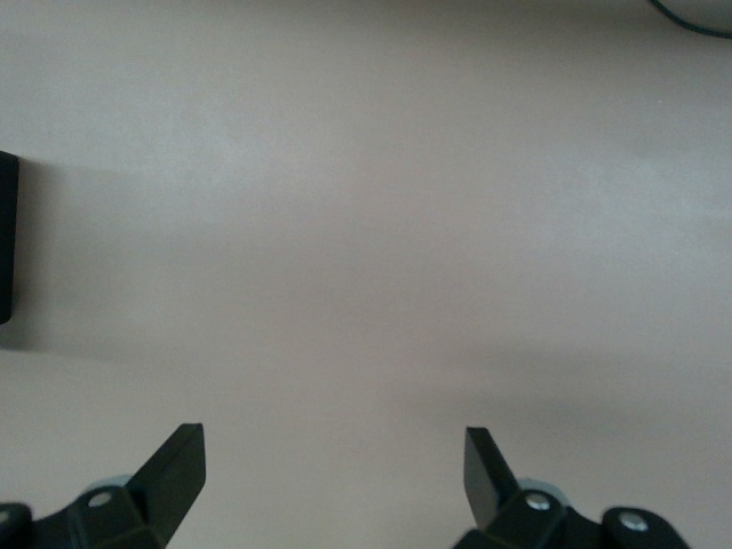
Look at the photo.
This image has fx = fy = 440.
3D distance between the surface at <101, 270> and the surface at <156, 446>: 25.1 cm
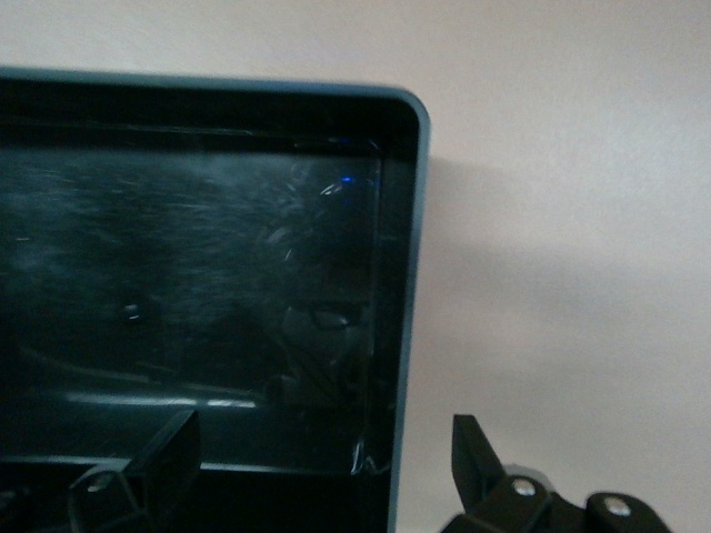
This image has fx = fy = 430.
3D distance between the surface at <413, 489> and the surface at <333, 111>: 25.4 cm
